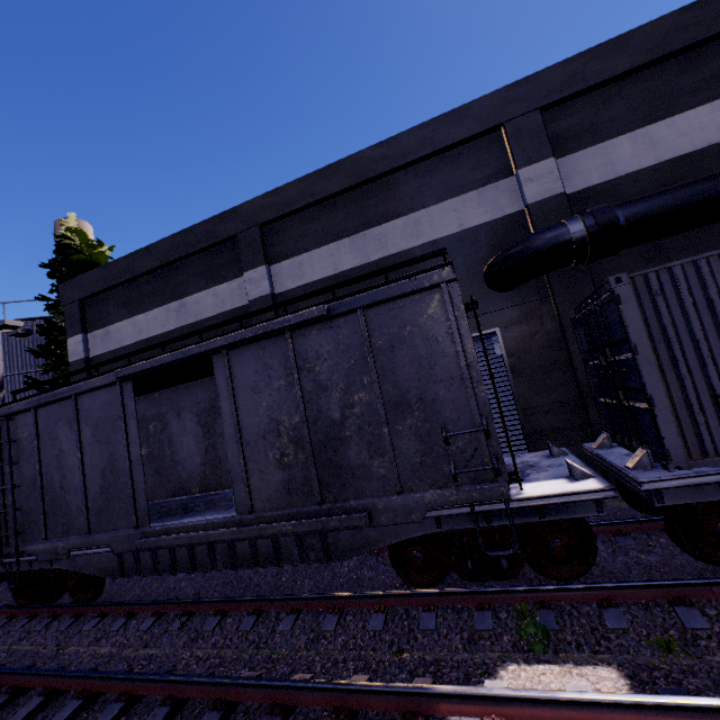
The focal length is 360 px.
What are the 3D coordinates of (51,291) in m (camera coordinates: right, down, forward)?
(-16.30, -3.59, 19.00)

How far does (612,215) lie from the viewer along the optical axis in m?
7.81

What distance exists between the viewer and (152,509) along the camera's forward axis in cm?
927

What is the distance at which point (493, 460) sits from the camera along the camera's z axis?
192 inches

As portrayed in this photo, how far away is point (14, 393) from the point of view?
9016mm

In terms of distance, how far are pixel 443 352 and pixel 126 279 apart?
14087 mm

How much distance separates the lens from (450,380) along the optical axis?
525cm

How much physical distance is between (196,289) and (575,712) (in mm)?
14167

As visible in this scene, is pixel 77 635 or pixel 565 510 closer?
pixel 565 510

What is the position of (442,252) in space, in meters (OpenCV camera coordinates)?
(1.32, -1.72, 5.75)

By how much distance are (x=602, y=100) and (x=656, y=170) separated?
7.74 ft

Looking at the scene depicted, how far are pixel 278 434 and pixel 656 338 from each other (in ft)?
18.8

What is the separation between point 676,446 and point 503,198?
7.83m

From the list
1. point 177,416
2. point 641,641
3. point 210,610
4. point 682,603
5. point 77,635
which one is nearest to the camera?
point 641,641

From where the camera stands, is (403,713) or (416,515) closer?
(403,713)

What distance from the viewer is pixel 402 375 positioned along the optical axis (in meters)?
5.49

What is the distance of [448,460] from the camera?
5.19m

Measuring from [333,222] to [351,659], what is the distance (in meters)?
11.0

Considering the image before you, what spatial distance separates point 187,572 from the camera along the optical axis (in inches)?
266

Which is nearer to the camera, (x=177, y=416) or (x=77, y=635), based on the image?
(x=77, y=635)

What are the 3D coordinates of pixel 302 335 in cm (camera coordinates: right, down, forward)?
(-98, -41, 609)

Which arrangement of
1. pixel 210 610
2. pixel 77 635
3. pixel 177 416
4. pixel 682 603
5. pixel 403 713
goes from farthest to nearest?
pixel 177 416 → pixel 77 635 → pixel 210 610 → pixel 682 603 → pixel 403 713

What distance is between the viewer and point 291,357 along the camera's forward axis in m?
6.07
